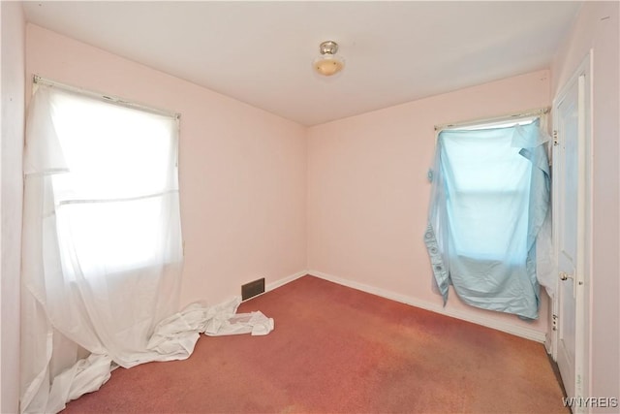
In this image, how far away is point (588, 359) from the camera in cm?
113

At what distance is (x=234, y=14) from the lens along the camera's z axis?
138cm

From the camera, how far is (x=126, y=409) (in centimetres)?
138

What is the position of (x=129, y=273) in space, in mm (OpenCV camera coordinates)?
(-1434, 530, 1835)

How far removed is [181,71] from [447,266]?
124 inches

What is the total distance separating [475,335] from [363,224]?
1.59 metres

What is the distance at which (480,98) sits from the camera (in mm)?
2246

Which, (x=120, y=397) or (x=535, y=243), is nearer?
(x=120, y=397)

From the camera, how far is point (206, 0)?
50.2 inches

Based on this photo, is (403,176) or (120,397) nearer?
(120,397)

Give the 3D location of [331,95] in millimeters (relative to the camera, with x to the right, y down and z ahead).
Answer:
(235, -1203, 2498)

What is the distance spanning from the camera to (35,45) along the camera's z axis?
1467mm

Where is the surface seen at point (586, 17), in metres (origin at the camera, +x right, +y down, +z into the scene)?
(1.48, -1.01, 1.23)

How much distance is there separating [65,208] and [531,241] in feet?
11.5

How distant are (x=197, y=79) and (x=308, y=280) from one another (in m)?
2.84

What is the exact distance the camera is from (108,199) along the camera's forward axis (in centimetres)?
171

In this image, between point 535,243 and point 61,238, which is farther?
point 535,243

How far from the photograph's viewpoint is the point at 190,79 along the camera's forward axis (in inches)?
85.3

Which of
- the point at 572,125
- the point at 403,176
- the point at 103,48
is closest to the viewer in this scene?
the point at 572,125

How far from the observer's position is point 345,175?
3264 millimetres

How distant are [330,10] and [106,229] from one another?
6.94 ft

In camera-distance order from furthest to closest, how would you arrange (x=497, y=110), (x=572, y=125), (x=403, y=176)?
(x=403, y=176), (x=497, y=110), (x=572, y=125)

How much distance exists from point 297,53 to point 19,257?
2.10m
